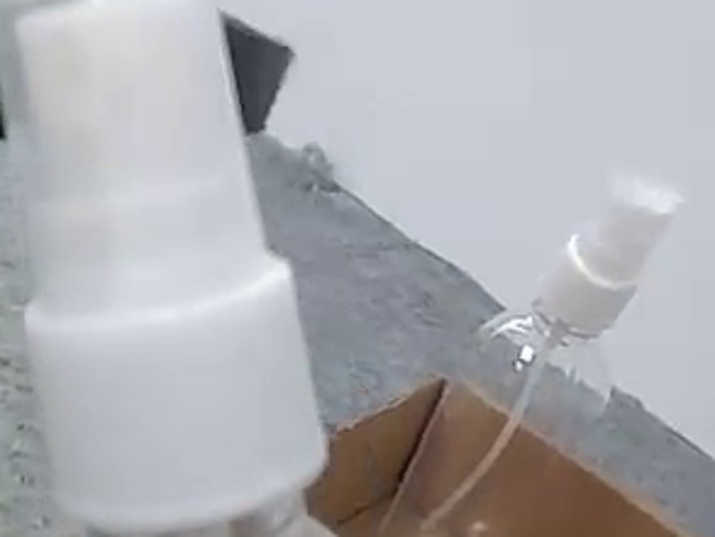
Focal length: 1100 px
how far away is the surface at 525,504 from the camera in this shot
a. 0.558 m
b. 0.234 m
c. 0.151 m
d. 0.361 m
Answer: d
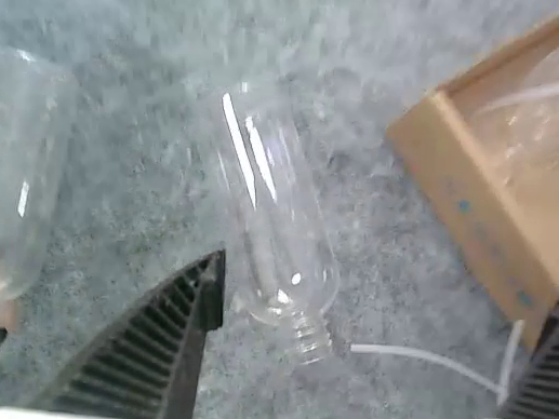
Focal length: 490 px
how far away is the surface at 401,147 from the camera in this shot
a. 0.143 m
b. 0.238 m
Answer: b
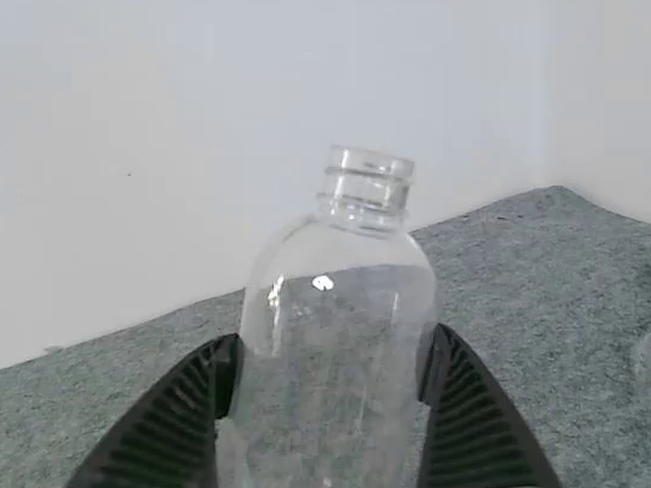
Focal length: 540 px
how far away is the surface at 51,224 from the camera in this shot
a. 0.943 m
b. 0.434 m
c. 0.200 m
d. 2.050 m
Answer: b
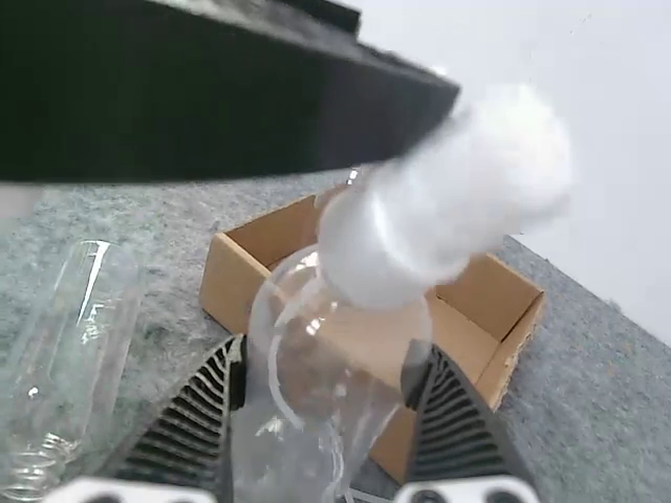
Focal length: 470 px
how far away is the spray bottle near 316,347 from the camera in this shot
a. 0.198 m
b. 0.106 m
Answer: b
